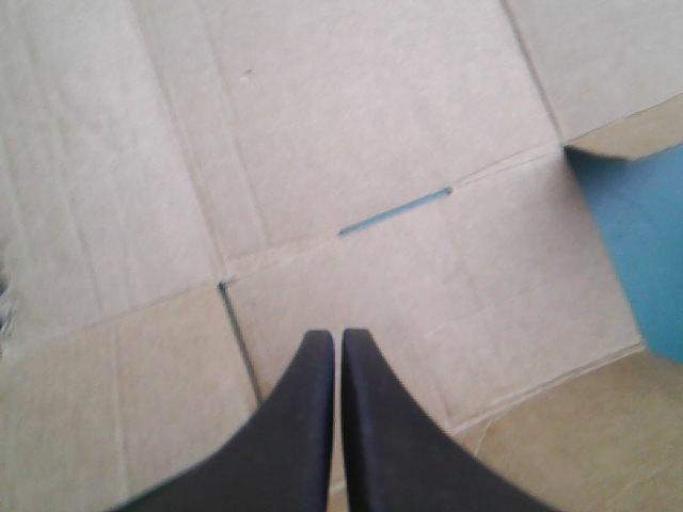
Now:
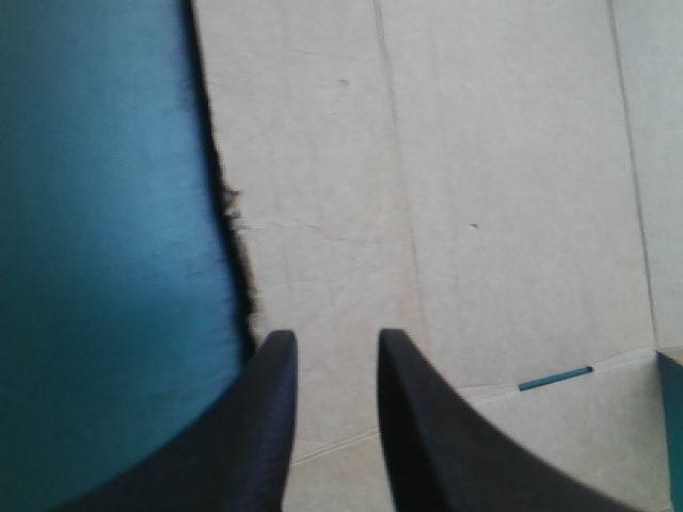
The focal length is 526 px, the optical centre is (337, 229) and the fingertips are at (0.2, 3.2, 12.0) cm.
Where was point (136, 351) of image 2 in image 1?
out of view
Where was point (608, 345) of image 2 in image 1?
[473, 156]
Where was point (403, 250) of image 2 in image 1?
[160, 122]
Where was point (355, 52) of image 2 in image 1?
out of view
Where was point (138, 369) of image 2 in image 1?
out of view
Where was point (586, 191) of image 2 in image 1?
out of view
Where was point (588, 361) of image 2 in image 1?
[443, 182]
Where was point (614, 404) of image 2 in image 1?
[498, 223]
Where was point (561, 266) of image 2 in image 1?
[378, 82]
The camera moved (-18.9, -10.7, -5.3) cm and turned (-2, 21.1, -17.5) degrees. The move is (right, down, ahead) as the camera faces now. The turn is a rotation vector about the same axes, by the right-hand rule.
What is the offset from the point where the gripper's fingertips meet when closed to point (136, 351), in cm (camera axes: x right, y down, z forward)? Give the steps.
Match in image 1: out of view, so can't triangulate
Depth ≈ 20.9 cm
Right of the camera = (x - centre x) × depth / focal length = (136 - 337) × 20.9 / 526 = -8.0 cm
Down from the camera = (y - centre y) × depth / focal length = (351 - 229) × 20.9 / 526 = 4.8 cm
Offset = (right, down, depth) - fingertips = (-8.0, 4.8, 20.9) - (0.2, 3.2, 12.0) = (-8.2, 1.6, 8.9) cm
If I closed now, would that point be between the fingertips? no
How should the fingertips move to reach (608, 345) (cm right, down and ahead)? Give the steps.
Match in image 1: (473, 156)
Lens distortion: small
With the camera's turn undone = (473, 156) rotated by (2, -21.1, 17.5) degrees = (297, 154)
Shift in x = 297 - 608 = -311 px
Pixels from centre = 297 - 337 = -40 px
Depth = (focal length × move right - pixels from centre × move ahead) / shift = (526 × (-18.9) - (-40) × (-5.3)) / (-311) = (-9941.4 - 212) / (-311) = -10153.4 / (-311) = 32.6 cm
Right of the camera ≈ 16.6 cm
Down from the camera ≈ 7.1 cm
Offset = (right, down, depth) - fingertips = (16.6, 7.1, 32.6) - (0.2, 3.2, 12.0) = (16.4, 3.9, 20.6) cm
If I closed now, would that point be between the fingertips? no
